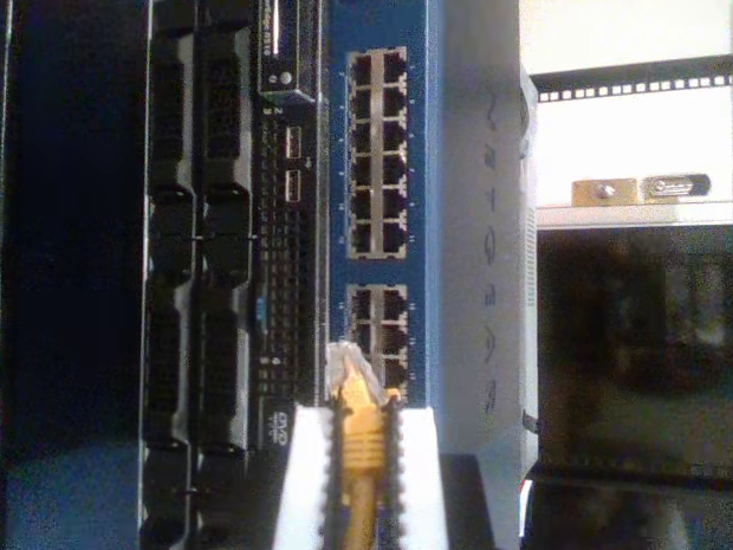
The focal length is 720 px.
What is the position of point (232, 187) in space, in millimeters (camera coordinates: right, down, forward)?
(-57, -37, 308)

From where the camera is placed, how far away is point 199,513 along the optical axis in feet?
1.013

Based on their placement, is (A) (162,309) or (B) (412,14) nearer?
(B) (412,14)

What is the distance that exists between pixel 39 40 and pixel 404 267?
22.5 cm

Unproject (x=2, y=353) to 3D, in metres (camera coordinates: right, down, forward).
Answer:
(-0.182, 0.039, 0.365)

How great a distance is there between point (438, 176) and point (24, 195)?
8.27 inches

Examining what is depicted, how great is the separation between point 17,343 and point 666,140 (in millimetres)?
607

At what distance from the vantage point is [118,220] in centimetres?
33.4

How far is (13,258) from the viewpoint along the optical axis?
0.365 m

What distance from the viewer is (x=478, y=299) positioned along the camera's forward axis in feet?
1.213

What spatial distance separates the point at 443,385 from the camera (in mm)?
306

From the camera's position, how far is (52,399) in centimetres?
35.0

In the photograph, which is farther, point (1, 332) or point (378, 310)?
point (1, 332)

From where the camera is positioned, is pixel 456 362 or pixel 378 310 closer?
pixel 378 310

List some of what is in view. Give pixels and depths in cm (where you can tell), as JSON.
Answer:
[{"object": "blue switch", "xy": [413, 166], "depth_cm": 29.2}, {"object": "cable", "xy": [359, 442]}]

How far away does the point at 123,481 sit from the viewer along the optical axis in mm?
327

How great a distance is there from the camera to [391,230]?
0.963 ft

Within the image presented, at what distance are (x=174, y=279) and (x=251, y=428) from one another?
0.073m
